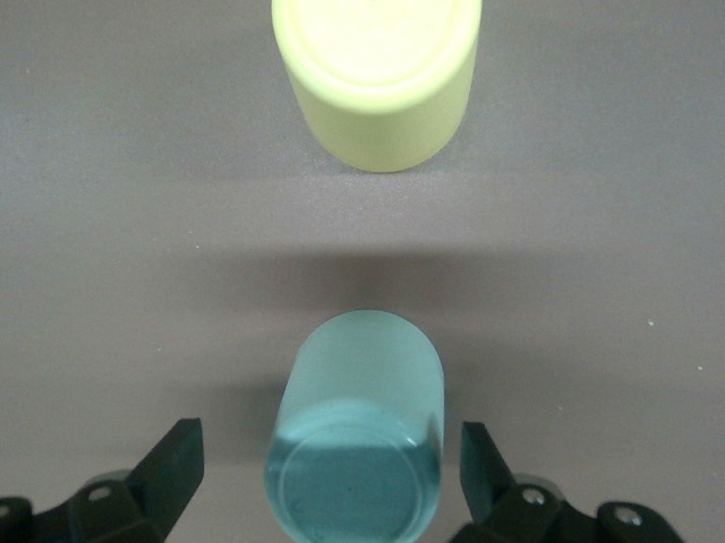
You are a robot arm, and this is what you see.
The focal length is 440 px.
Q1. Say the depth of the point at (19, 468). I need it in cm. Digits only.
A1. 23.3

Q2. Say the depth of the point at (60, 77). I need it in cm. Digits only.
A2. 20.3

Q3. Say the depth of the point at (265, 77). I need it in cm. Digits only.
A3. 19.7

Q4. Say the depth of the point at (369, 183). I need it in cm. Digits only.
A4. 20.1

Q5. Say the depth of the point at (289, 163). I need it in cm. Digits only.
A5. 20.2

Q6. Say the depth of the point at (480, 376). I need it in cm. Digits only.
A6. 21.0

